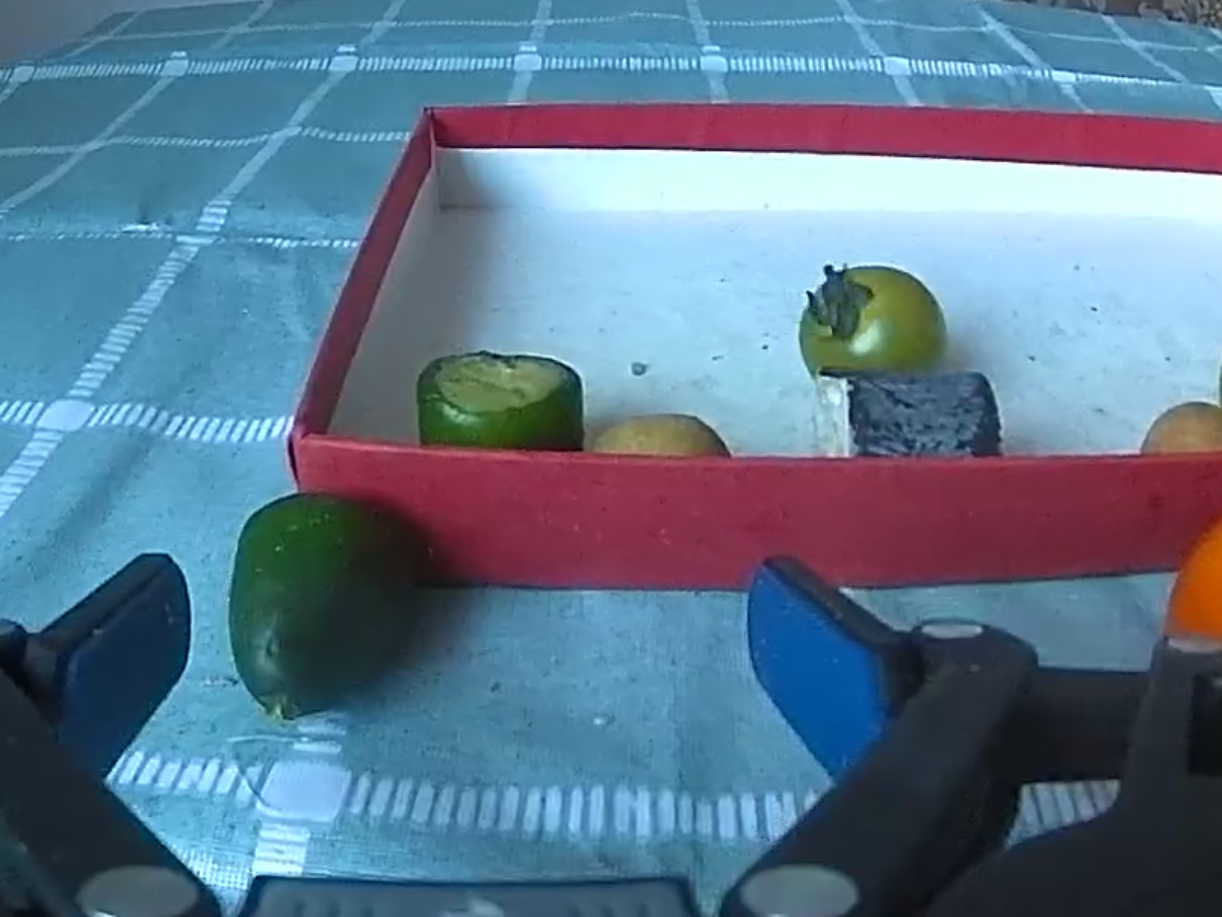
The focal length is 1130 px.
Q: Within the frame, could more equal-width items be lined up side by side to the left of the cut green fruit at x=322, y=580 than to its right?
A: no
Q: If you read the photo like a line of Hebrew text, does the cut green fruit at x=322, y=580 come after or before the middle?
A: after
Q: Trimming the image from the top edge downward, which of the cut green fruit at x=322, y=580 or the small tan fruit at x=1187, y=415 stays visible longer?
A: the cut green fruit
